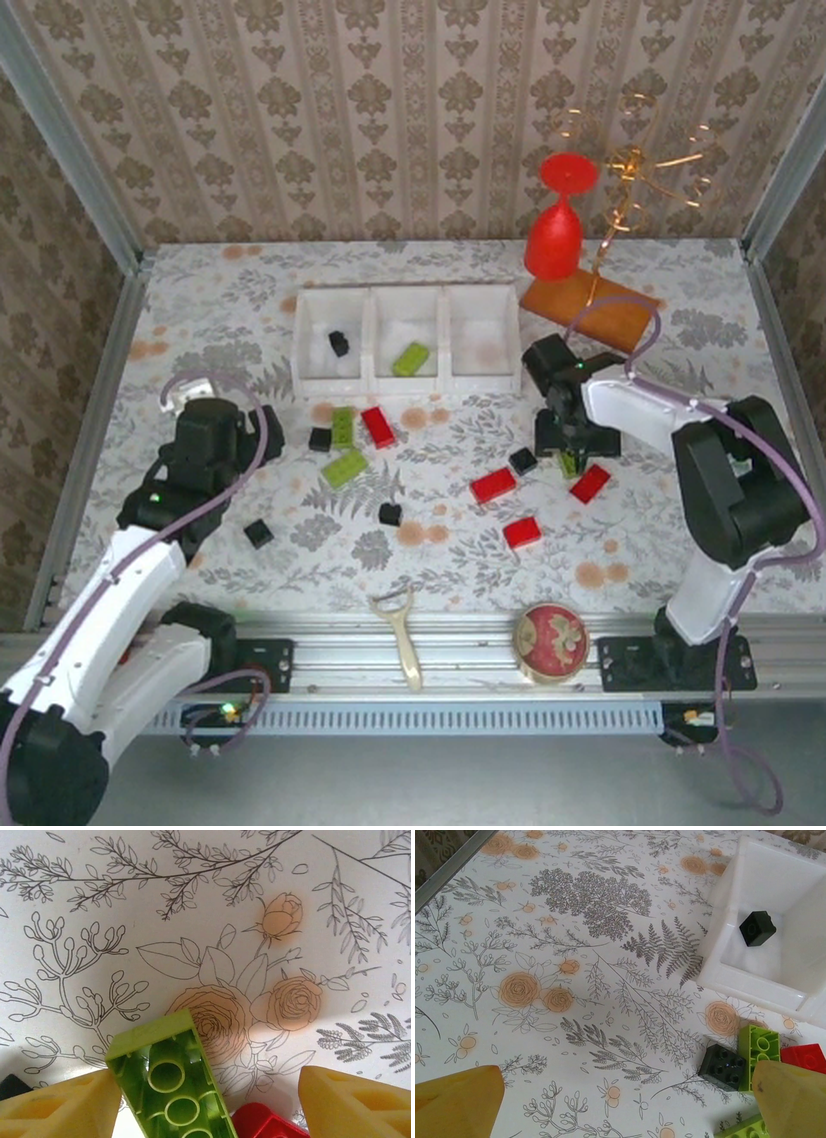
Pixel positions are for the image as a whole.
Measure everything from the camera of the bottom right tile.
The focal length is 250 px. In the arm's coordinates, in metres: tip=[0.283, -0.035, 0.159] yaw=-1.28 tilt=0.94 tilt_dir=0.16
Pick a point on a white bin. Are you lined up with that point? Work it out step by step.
White bin: at (748, 981)
Going straight down, the gripper lands at: (598, 1097)
Gap right in the image: about 0.142 m
Gap up in the image: about 0.102 m
Image right, in the arm's axes = (cos(yaw), sin(yaw)) = (cos(-1.28), sin(-1.28)) = (0.287, -0.958)
Image up, in the arm's axes = (-sin(yaw), cos(yaw)) = (0.958, 0.287)
Move = gap right * image right + gap up * image up = 0.142 * (0.287, -0.958) + 0.102 * (0.958, 0.287) = (0.138, -0.107) m
Target = tip + move = (0.283, -0.035) + (0.138, -0.107) = (0.421, -0.142) m
Length of the move = sqrt(0.138^2 + (-0.107)^2) = 0.175 m
Lined up (within 0.02 m)? 0.175 >= 0.02, so no
